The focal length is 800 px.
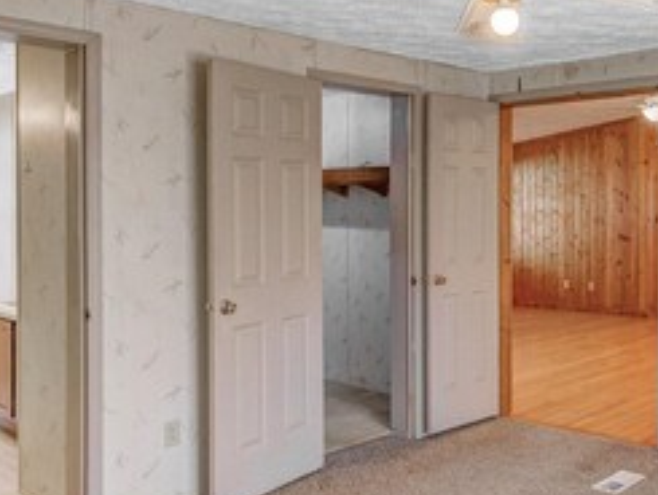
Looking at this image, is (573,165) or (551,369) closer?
(551,369)

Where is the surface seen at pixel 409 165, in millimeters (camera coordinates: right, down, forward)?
(501, -500, 4907)

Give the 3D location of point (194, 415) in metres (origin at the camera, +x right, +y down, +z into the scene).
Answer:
(-0.57, 0.76, 4.06)

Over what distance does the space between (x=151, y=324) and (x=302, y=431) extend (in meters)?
0.99

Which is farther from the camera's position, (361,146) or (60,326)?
(361,146)

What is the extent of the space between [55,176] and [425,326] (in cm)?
214

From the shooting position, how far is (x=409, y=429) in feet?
16.3

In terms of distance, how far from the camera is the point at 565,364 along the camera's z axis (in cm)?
679

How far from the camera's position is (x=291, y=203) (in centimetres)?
426

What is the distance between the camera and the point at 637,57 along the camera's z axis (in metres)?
4.29

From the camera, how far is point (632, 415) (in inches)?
201

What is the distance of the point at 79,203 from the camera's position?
3747 mm

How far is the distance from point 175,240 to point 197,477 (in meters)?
1.10

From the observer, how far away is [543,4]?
10.8ft

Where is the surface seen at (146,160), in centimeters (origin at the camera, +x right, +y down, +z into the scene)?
(-76, -40, 387)

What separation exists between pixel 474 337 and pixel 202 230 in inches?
78.2

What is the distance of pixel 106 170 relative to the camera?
376 cm

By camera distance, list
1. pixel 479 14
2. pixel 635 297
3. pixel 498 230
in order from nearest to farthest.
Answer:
pixel 479 14 → pixel 498 230 → pixel 635 297

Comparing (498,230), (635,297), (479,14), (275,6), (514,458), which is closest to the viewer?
(479,14)

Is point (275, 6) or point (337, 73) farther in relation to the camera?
point (337, 73)

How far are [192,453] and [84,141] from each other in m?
1.49

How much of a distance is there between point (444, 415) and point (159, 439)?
1.78 meters

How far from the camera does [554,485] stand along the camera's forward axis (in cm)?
397
